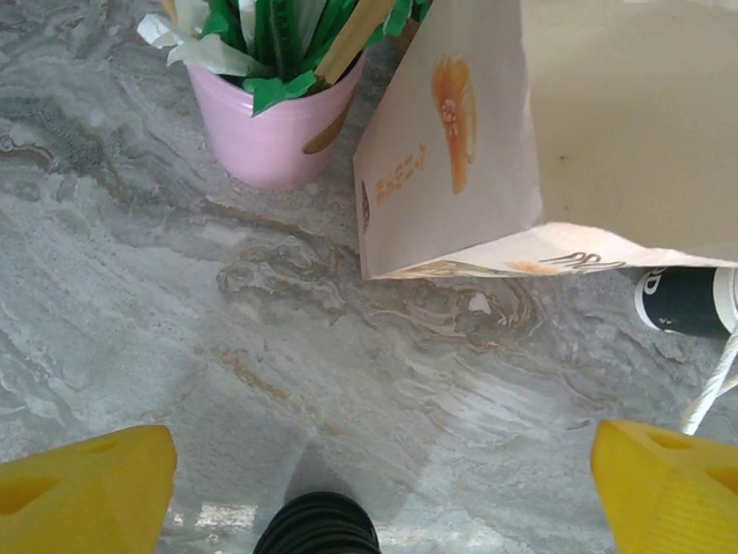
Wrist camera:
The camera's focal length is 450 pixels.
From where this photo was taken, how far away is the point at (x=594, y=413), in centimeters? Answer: ~42.2 centimeters.
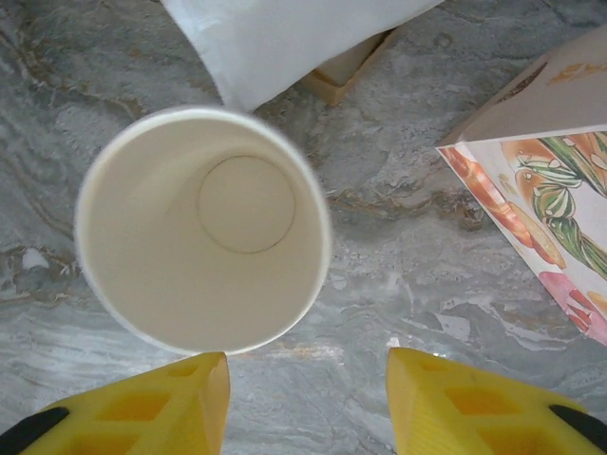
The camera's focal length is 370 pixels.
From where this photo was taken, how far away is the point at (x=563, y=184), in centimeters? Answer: ~16.3 centimeters.
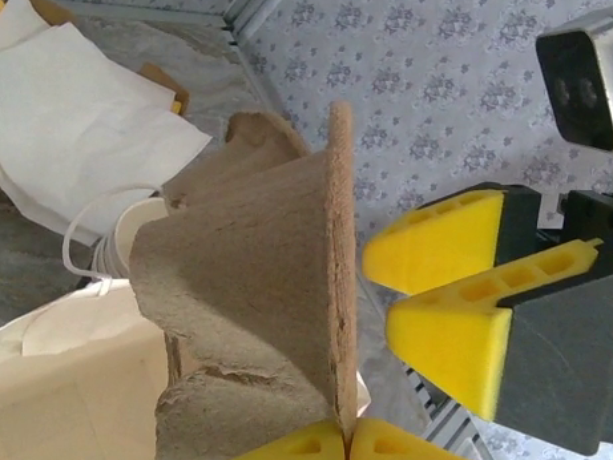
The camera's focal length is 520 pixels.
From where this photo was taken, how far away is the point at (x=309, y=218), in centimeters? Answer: ~9.3 centimeters.
